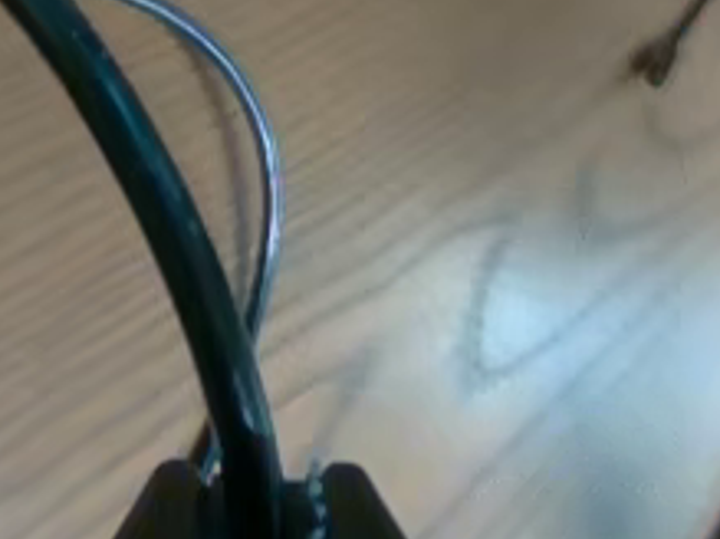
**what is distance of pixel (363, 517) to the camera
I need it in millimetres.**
Maybe 83 mm.

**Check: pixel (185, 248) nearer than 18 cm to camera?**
yes

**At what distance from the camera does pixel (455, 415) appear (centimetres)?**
Approximately 36 cm.

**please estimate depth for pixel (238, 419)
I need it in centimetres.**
9 cm, roughly.

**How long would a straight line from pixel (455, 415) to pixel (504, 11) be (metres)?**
Approximately 0.14 m.

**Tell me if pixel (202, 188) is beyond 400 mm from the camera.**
no

